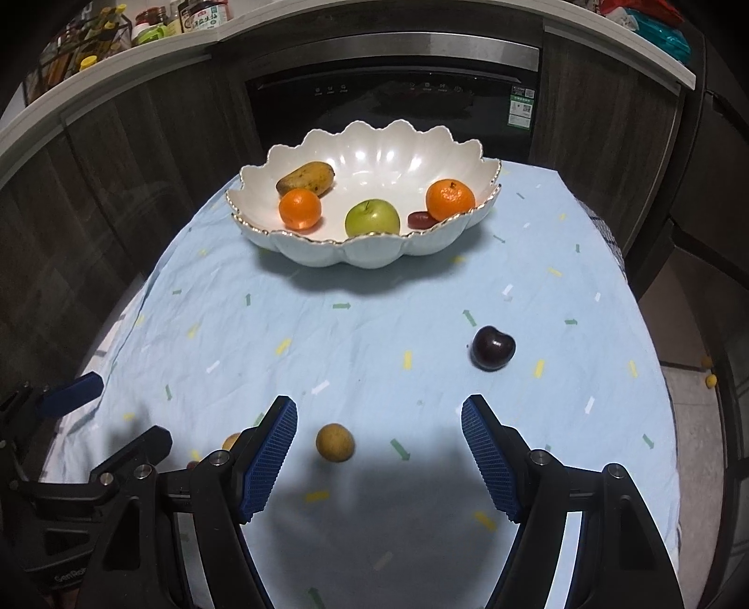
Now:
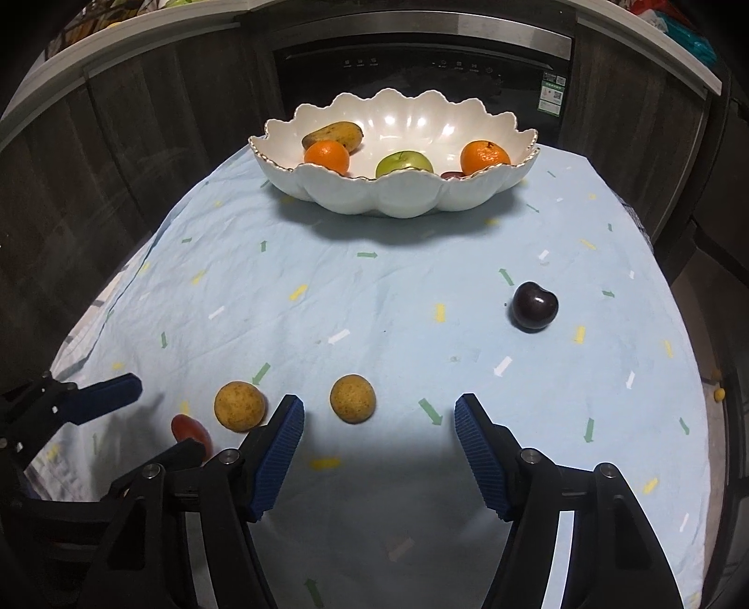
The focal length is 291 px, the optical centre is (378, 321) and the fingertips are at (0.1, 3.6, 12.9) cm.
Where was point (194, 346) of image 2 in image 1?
[198, 400]
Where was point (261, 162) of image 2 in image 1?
[238, 224]
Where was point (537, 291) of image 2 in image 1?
[494, 335]
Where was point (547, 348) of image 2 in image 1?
[506, 386]
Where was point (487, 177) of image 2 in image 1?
[447, 227]
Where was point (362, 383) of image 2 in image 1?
[340, 431]
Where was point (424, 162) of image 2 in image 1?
[390, 212]
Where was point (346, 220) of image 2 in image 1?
[321, 270]
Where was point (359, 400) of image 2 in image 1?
[339, 446]
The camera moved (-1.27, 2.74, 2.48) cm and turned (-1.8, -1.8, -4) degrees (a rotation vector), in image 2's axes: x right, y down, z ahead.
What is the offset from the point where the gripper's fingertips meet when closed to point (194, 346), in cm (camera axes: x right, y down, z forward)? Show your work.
Match in image 1: (198, 400)
Lens distortion: too large to triangulate
Estimated depth ≈ 16.8 cm
Right of the camera ≈ -12.4 cm
Down from the camera ≈ 1.7 cm
Offset = (right, down, depth) − fingertips = (-12.4, 1.7, 16.8) − (0.1, 3.6, 12.9) = (-12.5, -1.9, 3.9) cm
Between the fingers? no
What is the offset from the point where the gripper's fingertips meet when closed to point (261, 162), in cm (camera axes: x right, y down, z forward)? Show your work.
Match in image 1: (238, 224)
Lens distortion: too large to triangulate
Estimated depth ≈ 18.5 cm
Right of the camera ≈ -8.9 cm
Down from the camera ≈ -12.1 cm
Offset = (right, down, depth) − fingertips = (-8.9, -12.1, 18.5) − (0.1, 3.6, 12.9) = (-9.0, -15.7, 5.6) cm
Between the fingers? no
